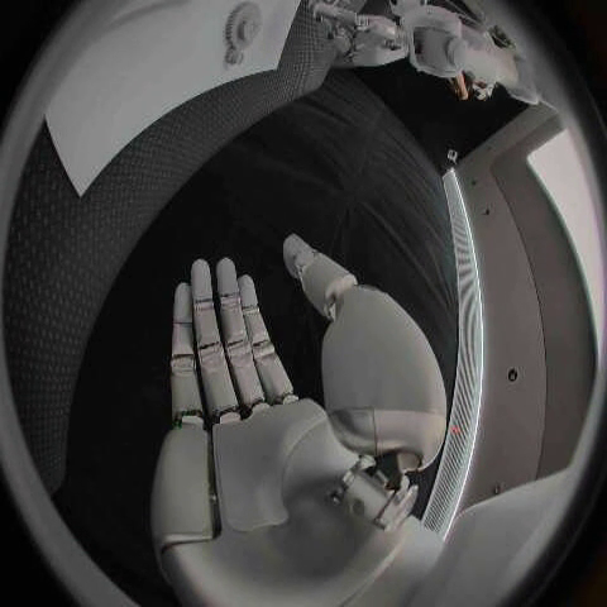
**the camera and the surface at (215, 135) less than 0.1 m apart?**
no

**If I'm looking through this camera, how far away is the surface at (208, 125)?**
0.201 m

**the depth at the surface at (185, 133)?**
0.169 m

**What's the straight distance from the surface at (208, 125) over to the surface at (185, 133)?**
0.051 m

